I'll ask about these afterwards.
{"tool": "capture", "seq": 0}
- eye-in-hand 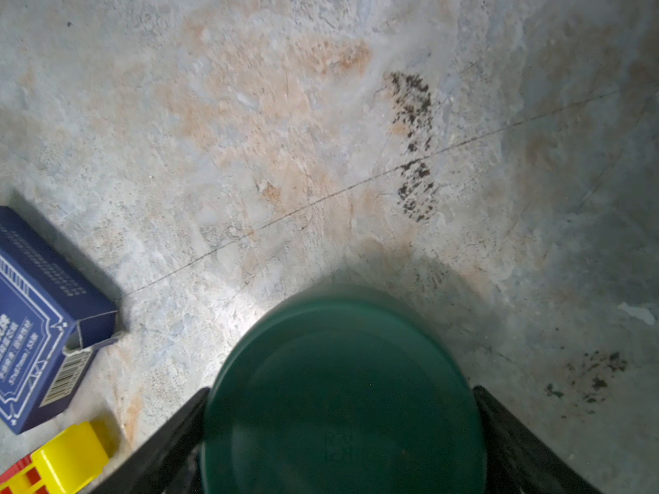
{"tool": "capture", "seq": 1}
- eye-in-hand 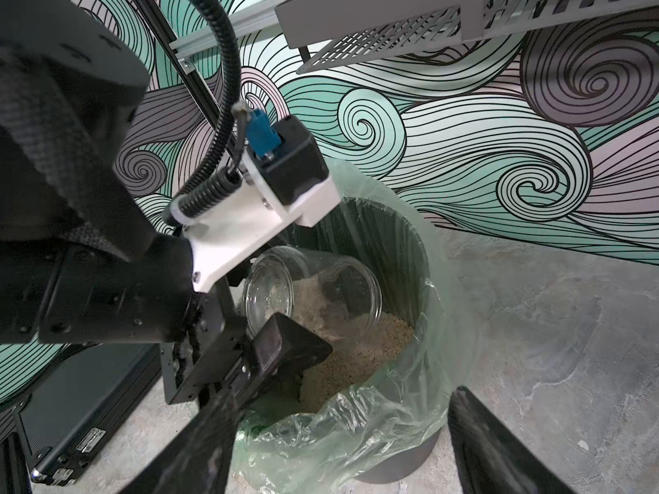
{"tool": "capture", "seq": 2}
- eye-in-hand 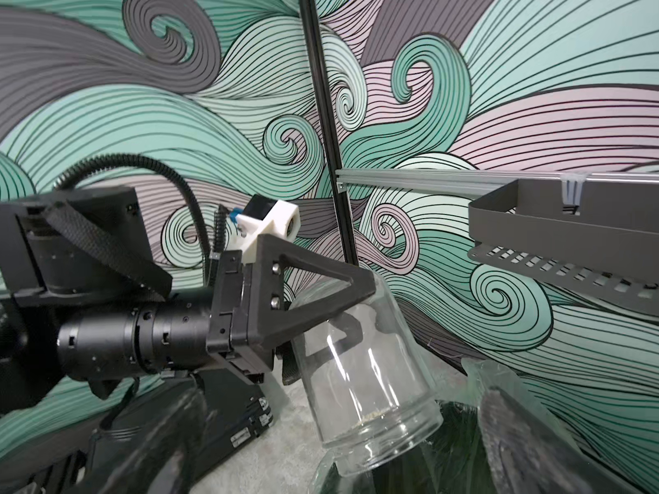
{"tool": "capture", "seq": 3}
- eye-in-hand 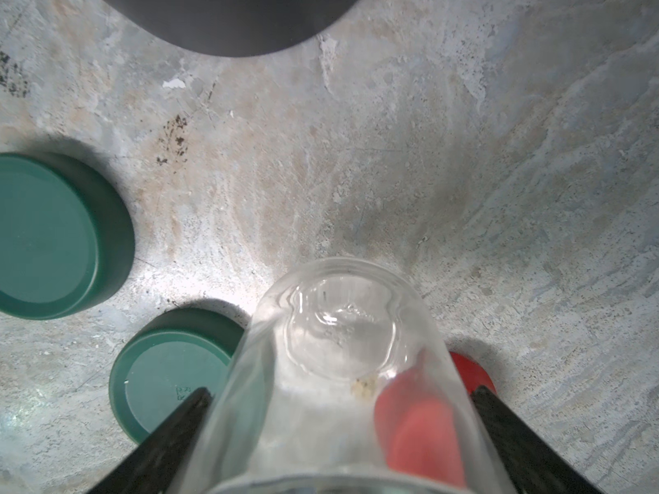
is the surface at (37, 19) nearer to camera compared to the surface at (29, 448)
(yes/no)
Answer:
yes
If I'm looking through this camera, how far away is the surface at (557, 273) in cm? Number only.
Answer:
16.4
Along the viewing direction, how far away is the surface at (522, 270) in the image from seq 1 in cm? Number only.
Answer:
43.0
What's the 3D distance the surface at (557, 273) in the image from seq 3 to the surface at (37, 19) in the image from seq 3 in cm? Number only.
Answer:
30.7
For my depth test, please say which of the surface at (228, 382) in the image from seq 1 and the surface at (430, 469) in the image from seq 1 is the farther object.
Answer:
surface at (430, 469) in the image from seq 1
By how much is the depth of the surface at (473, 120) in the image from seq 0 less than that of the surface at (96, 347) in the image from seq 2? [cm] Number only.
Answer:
8.0
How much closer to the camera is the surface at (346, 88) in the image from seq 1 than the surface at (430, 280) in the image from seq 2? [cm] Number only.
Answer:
12.3
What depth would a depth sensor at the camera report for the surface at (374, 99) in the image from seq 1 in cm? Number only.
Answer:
47.5
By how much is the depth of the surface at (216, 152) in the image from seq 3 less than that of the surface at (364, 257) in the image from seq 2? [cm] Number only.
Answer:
64.4
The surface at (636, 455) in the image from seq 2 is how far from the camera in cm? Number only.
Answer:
37.2
